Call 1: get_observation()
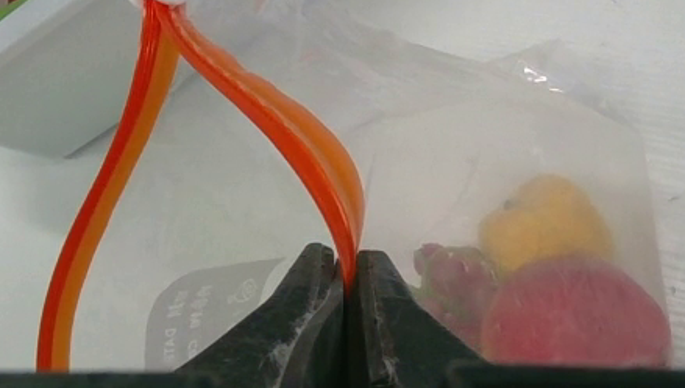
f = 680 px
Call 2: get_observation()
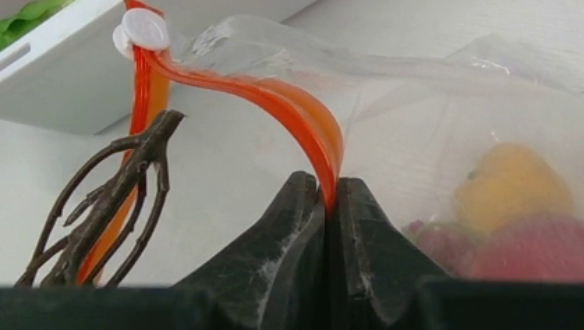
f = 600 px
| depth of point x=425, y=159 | 38 centimetres |
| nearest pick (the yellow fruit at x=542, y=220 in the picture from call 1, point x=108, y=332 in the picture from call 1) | The yellow fruit at x=542, y=220 in the picture from call 1 |
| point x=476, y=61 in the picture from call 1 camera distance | 40 centimetres |
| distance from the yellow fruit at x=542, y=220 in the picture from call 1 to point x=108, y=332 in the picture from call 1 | 30 centimetres |
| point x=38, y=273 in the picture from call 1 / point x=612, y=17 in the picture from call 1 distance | 44 centimetres |
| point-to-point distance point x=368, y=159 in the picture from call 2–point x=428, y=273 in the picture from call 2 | 30 centimetres |
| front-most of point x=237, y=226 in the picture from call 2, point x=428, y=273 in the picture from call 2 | Point x=428, y=273 in the picture from call 2 |
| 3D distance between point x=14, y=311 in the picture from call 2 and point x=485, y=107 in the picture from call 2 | 36 centimetres |
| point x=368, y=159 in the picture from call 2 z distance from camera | 39 centimetres |
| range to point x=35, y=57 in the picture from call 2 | 36 centimetres |
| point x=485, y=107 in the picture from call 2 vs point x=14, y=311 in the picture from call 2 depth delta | 33 centimetres |
